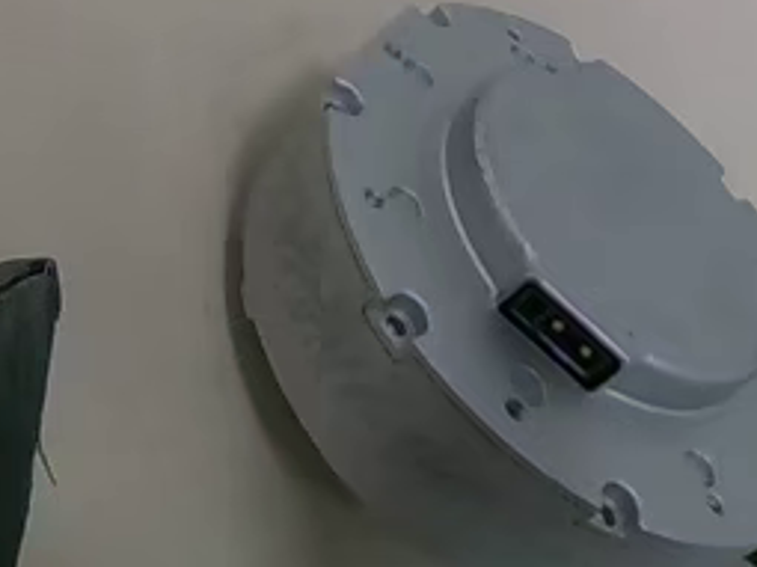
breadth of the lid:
7.8 cm
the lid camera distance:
14.5 cm
